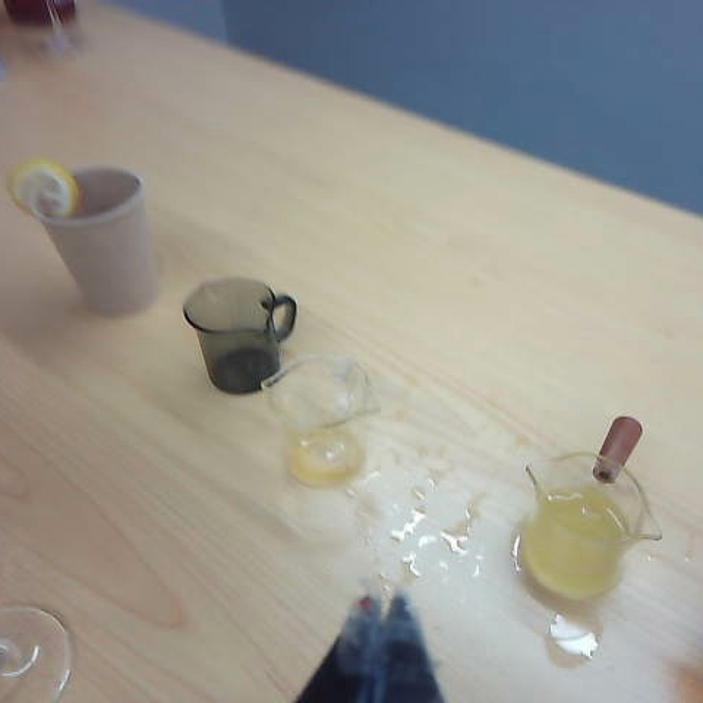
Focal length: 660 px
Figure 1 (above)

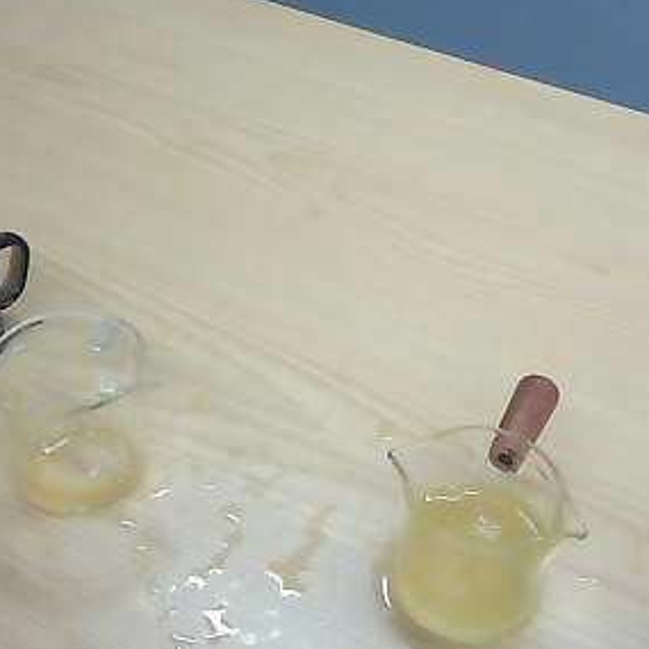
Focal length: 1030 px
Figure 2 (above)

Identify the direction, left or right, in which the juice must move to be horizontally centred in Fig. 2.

left

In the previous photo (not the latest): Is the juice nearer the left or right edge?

right

